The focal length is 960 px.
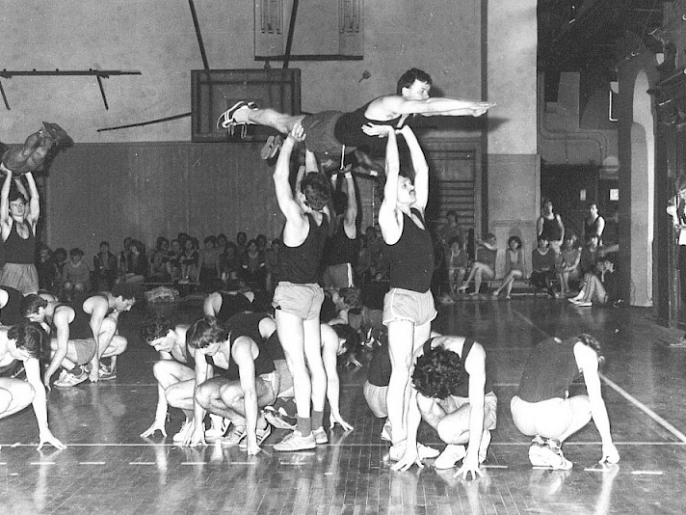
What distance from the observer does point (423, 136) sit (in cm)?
1631

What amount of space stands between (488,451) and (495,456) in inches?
4.5

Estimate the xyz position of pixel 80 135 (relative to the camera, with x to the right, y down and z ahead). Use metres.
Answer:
(-4.53, -2.10, 16.47)

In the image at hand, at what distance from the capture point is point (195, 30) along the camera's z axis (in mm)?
16389

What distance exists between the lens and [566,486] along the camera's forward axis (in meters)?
4.53

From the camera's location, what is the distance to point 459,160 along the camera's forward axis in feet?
53.2

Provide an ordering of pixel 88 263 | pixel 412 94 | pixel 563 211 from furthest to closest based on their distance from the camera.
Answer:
pixel 563 211, pixel 88 263, pixel 412 94

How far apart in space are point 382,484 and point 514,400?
82cm

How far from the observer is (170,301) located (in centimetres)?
1404

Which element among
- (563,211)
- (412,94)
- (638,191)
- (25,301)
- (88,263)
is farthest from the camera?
(563,211)

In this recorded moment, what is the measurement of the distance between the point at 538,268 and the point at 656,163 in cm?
418

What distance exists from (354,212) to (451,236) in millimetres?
6888

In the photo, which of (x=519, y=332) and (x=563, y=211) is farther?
(x=563, y=211)

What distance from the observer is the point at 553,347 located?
4.74 meters

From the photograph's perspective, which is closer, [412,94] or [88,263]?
[412,94]

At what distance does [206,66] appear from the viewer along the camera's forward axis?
15.2 metres

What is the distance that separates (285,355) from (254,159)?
11170 mm

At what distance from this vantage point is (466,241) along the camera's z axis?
51.4 feet

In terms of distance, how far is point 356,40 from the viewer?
16.2 metres

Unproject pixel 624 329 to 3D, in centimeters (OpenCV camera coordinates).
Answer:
(309, 79, 1051)

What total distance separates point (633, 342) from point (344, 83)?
835cm

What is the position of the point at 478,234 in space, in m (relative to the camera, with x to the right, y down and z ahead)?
(2.27, -0.38, 16.02)

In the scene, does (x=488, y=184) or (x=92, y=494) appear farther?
(x=488, y=184)
